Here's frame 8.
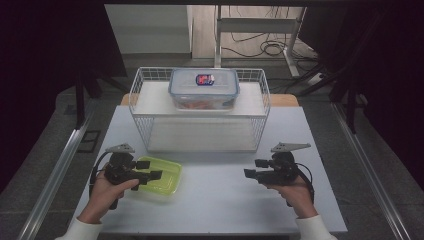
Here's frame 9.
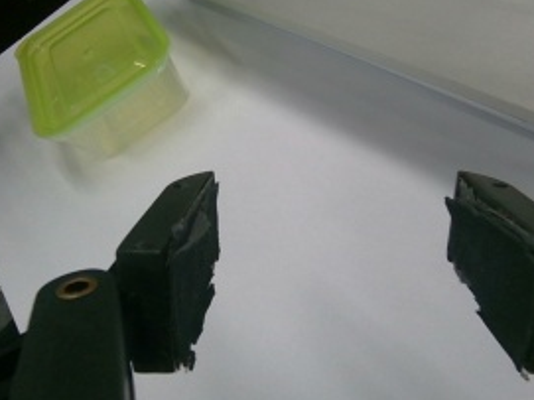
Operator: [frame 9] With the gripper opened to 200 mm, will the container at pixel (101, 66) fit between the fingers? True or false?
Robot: true
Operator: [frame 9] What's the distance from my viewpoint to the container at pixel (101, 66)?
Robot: roughly 306 mm
